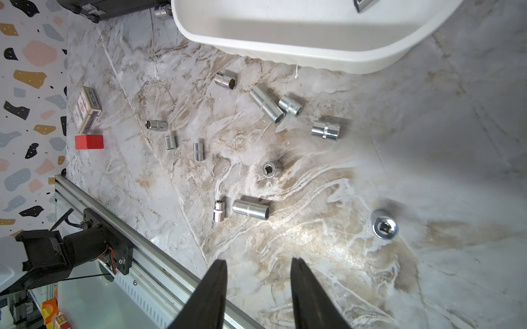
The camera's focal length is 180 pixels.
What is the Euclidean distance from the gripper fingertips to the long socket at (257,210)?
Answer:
Around 12.9 centimeters to the long socket at (257,210).
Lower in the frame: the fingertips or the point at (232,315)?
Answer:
In the frame, the point at (232,315) appears lower than the fingertips.
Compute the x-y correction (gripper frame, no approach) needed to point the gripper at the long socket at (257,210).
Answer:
Move 0.5 centimeters to the left and 6.0 centimeters down.
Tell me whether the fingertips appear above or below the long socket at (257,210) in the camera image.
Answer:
The fingertips appear below the long socket at (257,210) in the camera image.
